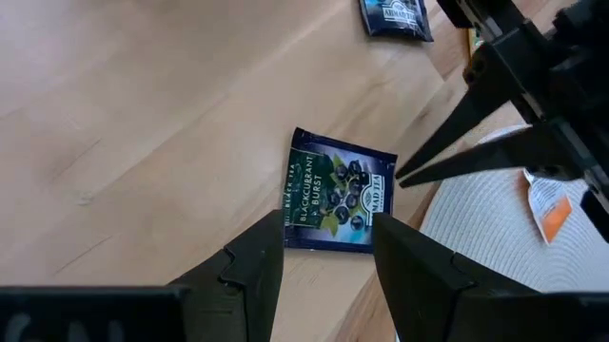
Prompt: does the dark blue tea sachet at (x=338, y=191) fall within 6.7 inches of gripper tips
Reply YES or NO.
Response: YES

